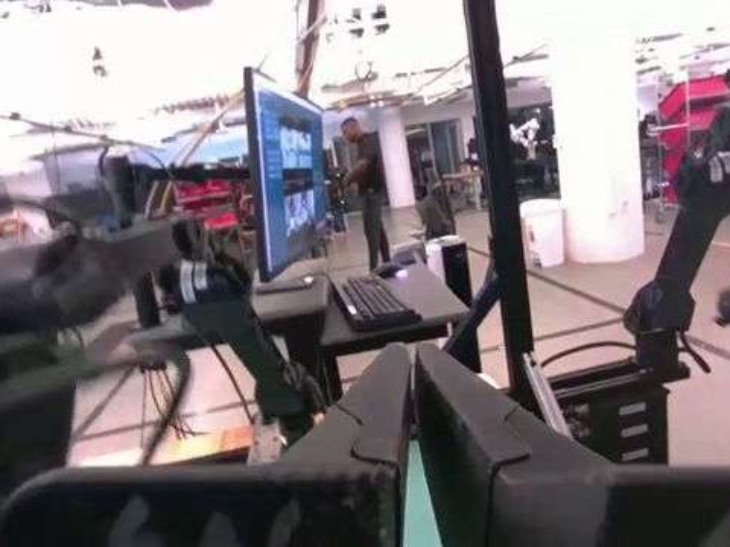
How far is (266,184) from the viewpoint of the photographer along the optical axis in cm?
101.6

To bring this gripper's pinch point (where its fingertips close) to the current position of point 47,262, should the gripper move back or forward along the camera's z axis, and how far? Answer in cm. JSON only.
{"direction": "forward", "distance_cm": 15.3}

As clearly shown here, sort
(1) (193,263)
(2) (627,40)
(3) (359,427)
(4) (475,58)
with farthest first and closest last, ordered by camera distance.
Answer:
(2) (627,40) > (4) (475,58) > (1) (193,263) > (3) (359,427)

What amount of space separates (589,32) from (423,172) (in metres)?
1.891

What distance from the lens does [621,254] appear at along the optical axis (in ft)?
14.883

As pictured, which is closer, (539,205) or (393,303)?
(393,303)

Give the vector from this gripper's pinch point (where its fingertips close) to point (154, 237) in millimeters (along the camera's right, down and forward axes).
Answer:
(-178, -49, 282)

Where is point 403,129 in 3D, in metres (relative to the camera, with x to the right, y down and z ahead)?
(0.396, -1.465, 5.041)

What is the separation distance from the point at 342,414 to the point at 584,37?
190.92 inches

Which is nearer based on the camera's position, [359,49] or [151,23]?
[151,23]

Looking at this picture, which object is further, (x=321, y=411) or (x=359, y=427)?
(x=321, y=411)

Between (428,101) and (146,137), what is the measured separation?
2782mm

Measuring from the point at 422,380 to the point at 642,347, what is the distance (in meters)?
0.853

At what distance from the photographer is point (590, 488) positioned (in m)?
0.037

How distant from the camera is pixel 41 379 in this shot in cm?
25.7

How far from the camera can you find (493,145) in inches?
27.14

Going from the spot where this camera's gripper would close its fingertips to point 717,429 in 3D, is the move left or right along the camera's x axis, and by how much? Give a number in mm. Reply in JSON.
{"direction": "right", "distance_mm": 1503}

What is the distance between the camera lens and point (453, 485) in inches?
2.87

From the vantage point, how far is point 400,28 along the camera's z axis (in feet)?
16.142

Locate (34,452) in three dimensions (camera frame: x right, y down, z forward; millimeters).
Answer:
(-173, 93, 254)

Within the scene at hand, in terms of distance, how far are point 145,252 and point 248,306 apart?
0.189 metres

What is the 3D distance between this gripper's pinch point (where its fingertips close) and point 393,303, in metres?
1.112

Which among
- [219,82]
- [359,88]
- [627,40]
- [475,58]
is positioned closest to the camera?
[475,58]

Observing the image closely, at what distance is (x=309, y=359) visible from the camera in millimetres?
1140

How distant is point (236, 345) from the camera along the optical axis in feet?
1.959

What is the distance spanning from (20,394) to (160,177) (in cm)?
101.0

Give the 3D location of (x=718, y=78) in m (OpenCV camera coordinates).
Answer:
(3.561, -1.968, 4.919)
